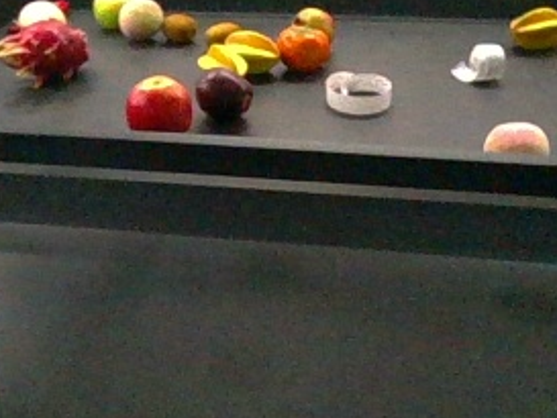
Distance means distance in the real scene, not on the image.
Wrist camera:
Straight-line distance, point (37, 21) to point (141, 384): 0.795 m.
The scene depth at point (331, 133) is 1.141 m.
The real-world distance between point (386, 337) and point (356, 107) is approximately 0.488 m.
